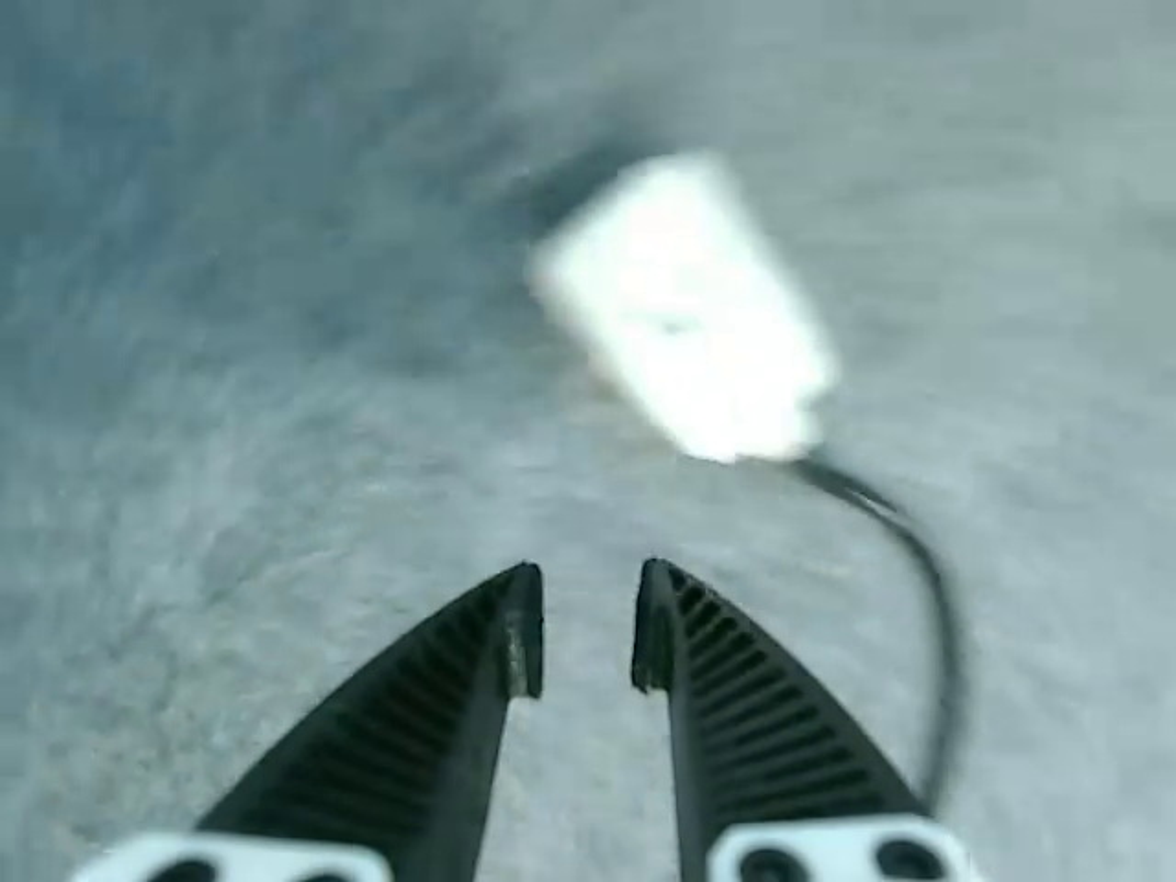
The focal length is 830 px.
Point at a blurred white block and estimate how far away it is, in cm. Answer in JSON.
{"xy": [689, 304], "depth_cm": 16.3}
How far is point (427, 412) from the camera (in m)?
0.16
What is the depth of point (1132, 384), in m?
0.18
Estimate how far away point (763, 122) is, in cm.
15.7
